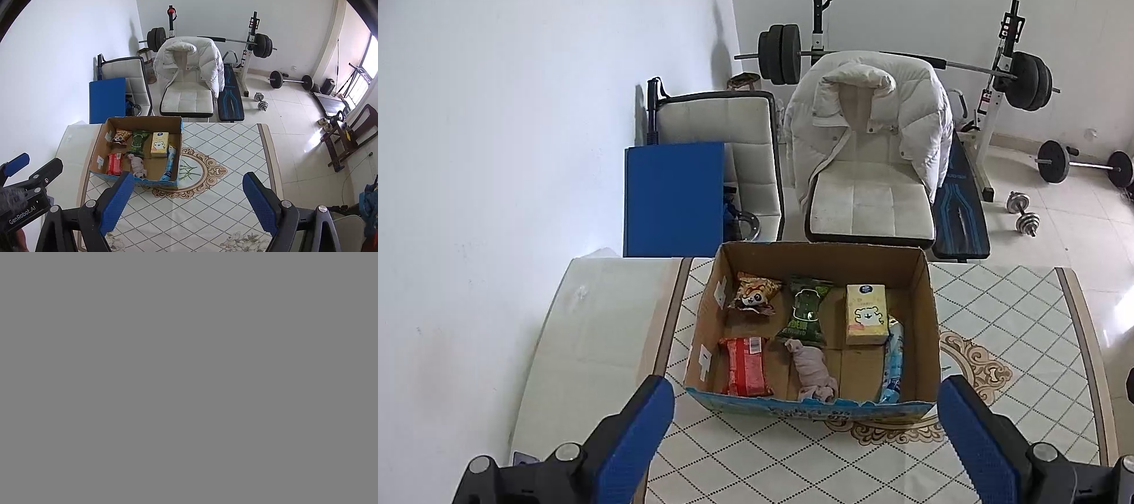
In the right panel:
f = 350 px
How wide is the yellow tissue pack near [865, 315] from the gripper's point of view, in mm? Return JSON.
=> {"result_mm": 66}
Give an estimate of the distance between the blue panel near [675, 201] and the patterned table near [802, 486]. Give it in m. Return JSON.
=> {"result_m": 0.822}
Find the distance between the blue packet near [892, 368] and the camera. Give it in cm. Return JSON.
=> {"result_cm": 51.6}
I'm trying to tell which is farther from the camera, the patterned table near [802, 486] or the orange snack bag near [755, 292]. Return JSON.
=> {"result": "orange snack bag"}
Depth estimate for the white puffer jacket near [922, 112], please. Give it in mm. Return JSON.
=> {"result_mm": 1083}
